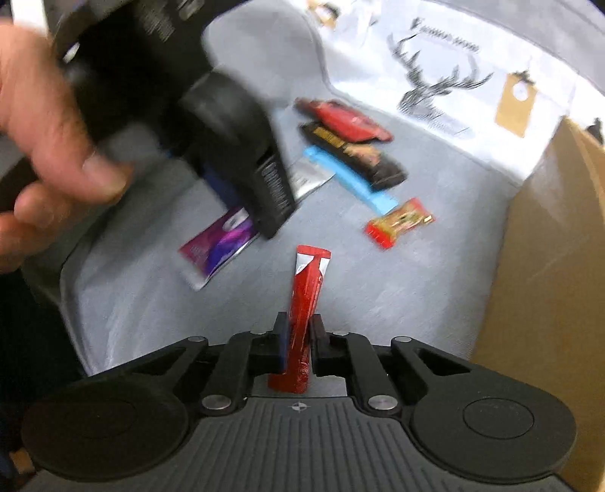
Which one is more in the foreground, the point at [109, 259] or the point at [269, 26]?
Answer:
point at [109, 259]
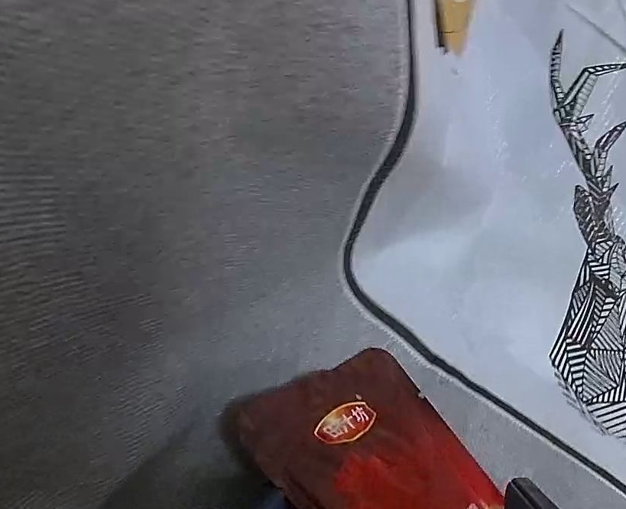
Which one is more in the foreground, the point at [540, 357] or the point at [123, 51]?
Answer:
point at [123, 51]
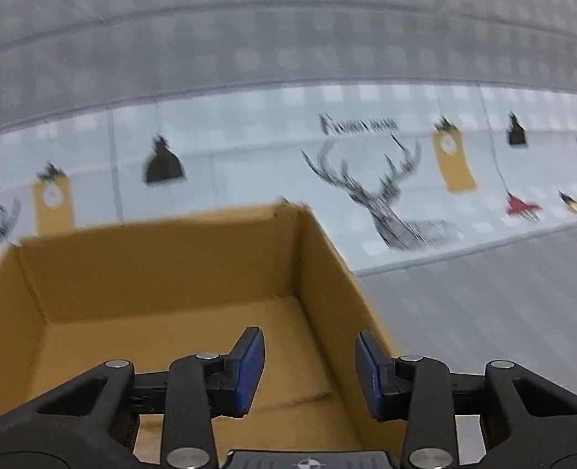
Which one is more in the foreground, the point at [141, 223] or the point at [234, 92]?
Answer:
point at [141, 223]
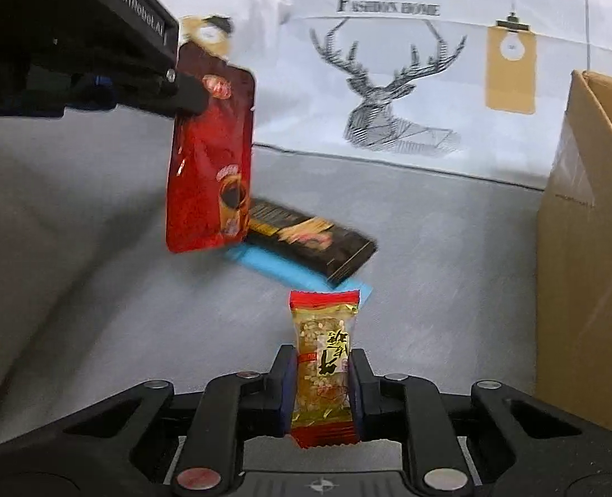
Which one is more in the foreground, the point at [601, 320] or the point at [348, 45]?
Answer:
point at [601, 320]
